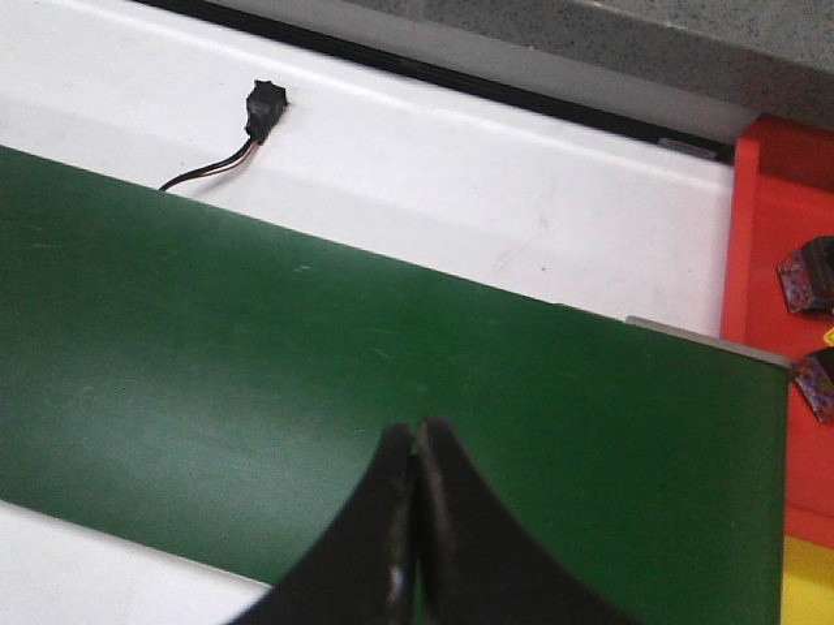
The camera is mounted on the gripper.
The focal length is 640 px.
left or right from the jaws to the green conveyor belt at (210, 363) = Left
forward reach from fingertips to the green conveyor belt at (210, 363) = 151 mm
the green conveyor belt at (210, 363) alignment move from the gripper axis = Left by 89 mm and down by 52 mm
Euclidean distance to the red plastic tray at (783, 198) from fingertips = 384 mm
